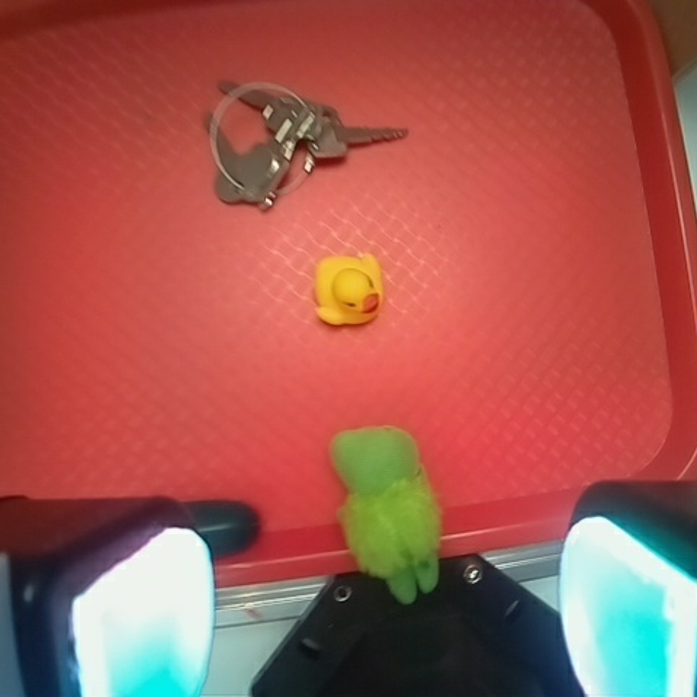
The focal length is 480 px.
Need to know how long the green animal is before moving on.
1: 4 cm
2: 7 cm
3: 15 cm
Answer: 2
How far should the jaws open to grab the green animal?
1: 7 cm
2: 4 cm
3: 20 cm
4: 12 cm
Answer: 2
